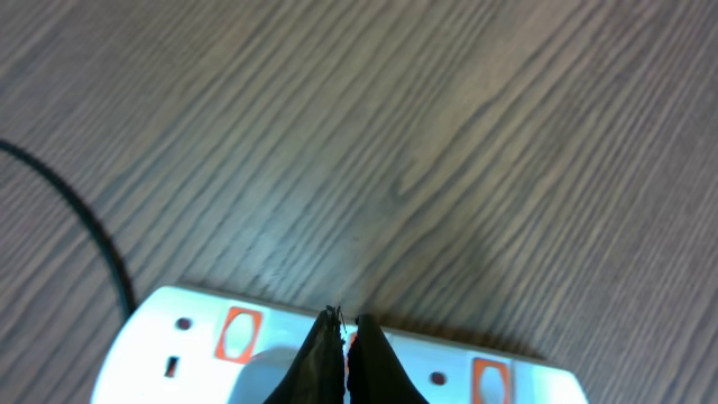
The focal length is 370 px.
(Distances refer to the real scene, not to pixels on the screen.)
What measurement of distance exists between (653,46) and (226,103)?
10.05 inches

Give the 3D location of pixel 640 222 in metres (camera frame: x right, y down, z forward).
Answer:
(0.155, 0.012, 0.196)

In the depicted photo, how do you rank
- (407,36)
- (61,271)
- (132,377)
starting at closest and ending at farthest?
1. (132,377)
2. (61,271)
3. (407,36)

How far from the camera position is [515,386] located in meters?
0.154

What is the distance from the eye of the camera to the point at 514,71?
0.211 metres

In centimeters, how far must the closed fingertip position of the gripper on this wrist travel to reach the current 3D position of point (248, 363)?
7.3

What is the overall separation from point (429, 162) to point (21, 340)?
0.719 feet

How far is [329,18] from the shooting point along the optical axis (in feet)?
0.700

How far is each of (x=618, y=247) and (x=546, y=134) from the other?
2.81 inches

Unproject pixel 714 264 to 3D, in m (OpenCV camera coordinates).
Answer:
(0.192, 0.034, 0.193)

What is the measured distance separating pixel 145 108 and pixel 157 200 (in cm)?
5.3

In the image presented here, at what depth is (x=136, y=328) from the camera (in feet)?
0.499

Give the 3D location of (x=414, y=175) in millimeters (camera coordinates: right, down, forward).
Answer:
(31, -13, 195)

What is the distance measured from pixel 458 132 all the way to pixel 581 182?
0.073 metres

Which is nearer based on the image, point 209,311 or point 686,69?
point 209,311

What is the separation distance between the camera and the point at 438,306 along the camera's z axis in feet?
0.599

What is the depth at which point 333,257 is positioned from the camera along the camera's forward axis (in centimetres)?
18.5

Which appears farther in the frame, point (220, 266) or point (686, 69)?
point (686, 69)

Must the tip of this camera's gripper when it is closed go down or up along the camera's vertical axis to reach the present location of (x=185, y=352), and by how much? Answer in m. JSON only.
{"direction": "down", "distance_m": 0.029}

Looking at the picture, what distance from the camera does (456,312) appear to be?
182 mm

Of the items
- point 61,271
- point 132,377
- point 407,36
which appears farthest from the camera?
point 407,36

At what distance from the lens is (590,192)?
19.8 cm

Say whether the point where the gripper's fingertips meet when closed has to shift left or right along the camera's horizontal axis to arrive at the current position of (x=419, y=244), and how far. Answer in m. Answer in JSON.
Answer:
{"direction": "right", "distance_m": 0.033}

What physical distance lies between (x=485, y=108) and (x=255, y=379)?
0.581 feet

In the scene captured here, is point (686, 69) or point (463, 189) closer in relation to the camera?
point (463, 189)

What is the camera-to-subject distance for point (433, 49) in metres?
0.212

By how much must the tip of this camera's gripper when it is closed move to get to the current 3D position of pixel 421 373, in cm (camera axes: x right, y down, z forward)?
(2.8, 3.8, 5.7)
